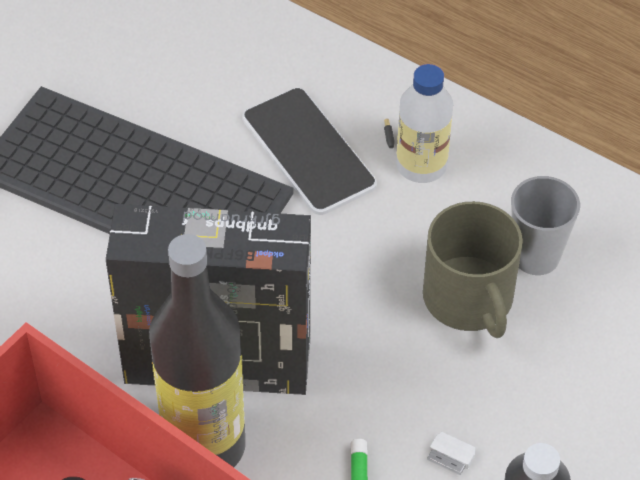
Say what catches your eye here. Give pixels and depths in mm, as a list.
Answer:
- box (239, 273): 1545 mm
- plug (451, 453): 1648 mm

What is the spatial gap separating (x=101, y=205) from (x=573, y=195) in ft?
1.54

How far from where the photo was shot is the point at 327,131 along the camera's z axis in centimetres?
187.9

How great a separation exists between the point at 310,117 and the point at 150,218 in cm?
36.7

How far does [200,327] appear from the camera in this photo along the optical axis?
1.47 metres

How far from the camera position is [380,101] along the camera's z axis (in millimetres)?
1915

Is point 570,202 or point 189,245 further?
point 570,202

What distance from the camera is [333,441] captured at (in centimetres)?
166.6

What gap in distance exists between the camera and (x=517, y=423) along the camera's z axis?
1.68m

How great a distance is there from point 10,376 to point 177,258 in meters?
0.28

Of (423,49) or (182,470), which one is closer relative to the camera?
(182,470)

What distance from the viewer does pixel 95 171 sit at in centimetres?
183.4

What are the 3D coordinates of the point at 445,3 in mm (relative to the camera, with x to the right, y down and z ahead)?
(209, -393, 2999)

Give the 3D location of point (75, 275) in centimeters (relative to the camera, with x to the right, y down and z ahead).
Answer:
(-24.1, 3.5, 177.7)

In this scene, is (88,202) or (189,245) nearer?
(189,245)

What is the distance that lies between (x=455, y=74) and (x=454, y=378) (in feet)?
4.15

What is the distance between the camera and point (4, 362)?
1588mm

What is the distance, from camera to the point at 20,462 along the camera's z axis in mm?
1647
